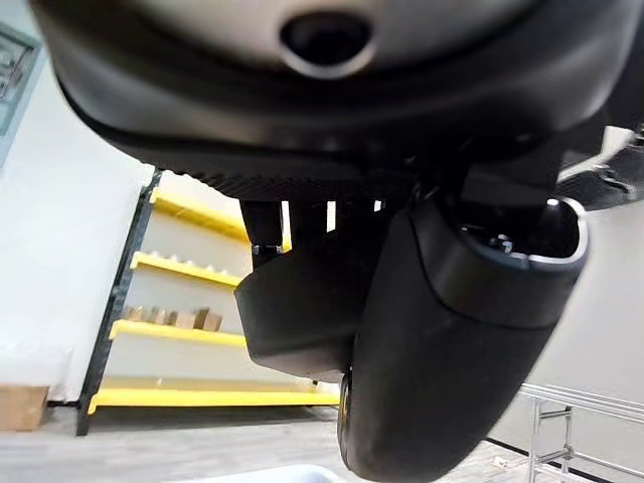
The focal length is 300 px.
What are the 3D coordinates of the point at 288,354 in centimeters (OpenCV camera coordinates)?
(-1.6, 3.4, 10.5)

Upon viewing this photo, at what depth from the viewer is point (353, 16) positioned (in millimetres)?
41

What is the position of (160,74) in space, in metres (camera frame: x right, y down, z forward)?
(-0.028, -0.029, 0.050)

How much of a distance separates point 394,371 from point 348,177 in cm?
4.6

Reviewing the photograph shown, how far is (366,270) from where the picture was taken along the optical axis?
95mm

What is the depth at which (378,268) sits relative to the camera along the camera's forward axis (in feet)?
0.249

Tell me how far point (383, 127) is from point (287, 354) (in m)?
0.081

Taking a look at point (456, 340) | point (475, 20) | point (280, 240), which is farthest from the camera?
point (280, 240)

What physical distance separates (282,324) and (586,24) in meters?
0.099

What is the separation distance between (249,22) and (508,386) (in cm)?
8.6

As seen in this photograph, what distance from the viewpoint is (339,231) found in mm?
105

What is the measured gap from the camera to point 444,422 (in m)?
0.075

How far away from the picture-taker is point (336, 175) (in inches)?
2.62

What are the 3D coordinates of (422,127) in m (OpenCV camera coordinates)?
(0.015, -0.022, 0.051)

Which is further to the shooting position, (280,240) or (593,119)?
(280,240)

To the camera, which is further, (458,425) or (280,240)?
(280,240)

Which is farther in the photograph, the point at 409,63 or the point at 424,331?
the point at 424,331

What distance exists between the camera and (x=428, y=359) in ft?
0.222

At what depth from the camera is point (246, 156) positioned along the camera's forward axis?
0.061m

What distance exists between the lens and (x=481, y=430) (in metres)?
0.078

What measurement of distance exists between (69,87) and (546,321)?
10.0 centimetres

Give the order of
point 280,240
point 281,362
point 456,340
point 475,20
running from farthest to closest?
point 280,240 → point 281,362 → point 456,340 → point 475,20
